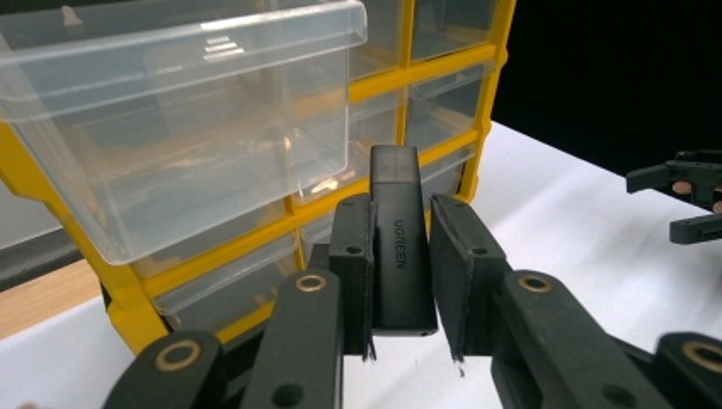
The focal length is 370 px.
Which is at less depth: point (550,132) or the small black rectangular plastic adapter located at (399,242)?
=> The small black rectangular plastic adapter located at (399,242).
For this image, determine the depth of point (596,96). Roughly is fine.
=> About 101 cm.
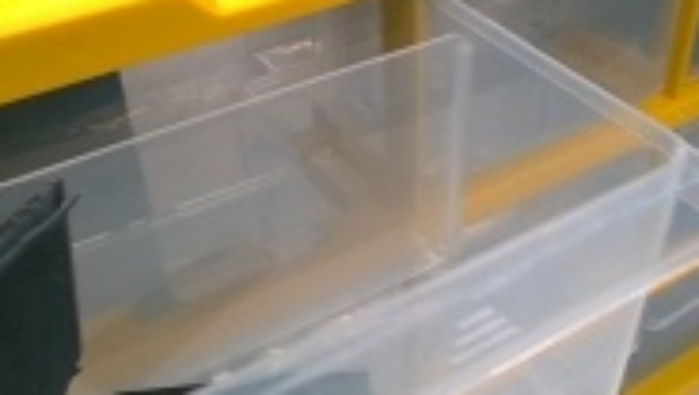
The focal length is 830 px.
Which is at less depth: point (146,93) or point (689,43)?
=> Point (146,93).
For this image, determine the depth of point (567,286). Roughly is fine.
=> About 13 cm.
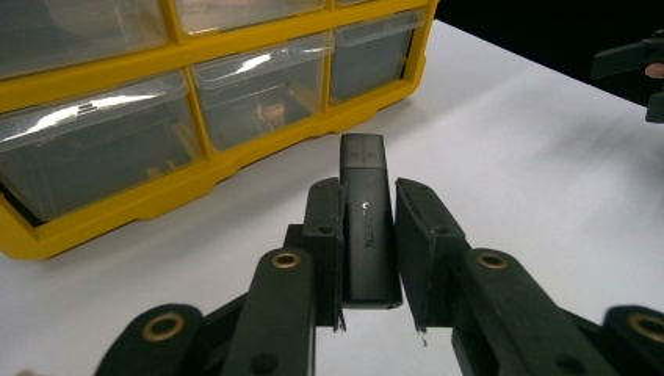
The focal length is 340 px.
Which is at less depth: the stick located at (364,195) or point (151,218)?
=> The stick located at (364,195).
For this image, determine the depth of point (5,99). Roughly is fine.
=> About 17 cm.
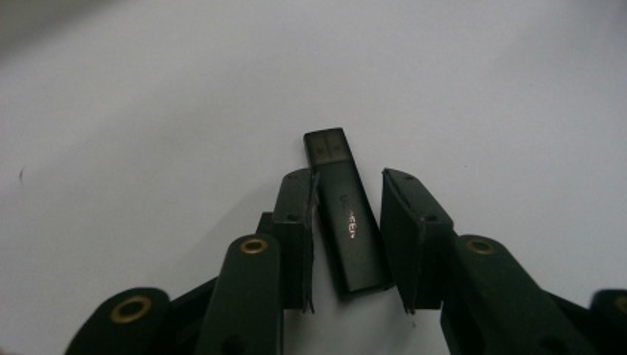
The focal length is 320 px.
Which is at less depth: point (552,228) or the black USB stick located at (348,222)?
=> The black USB stick located at (348,222).
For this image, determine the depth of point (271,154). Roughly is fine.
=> About 13 cm.
